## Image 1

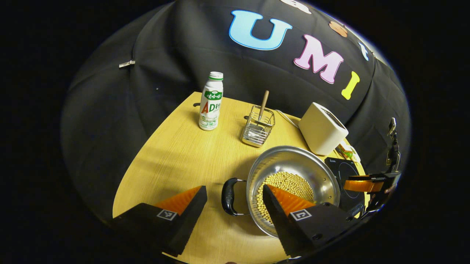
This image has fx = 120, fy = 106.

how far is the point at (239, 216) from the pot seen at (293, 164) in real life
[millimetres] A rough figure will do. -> 215
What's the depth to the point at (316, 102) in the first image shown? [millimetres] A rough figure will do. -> 691
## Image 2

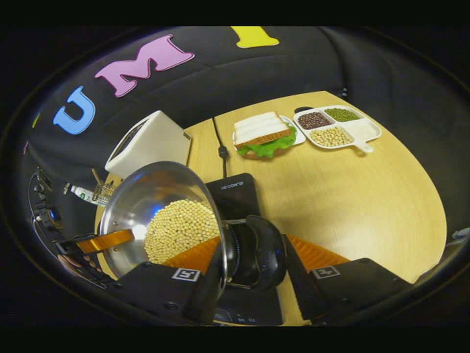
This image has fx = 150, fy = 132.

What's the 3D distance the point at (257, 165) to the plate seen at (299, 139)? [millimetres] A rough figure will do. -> 98
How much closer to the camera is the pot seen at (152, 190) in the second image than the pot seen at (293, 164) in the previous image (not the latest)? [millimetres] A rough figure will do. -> 79
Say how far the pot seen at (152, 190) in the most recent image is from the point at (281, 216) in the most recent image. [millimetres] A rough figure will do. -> 212
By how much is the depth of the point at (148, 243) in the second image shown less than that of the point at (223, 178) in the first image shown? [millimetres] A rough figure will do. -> 61
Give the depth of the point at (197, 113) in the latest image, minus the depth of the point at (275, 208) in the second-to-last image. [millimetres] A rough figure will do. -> 511
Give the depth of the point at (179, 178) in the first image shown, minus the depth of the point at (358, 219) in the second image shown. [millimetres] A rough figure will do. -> 90
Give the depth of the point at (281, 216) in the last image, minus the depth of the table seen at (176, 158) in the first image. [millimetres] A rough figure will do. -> -74
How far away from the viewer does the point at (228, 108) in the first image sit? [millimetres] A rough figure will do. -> 526
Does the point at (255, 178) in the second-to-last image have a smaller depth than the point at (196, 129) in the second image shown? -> yes
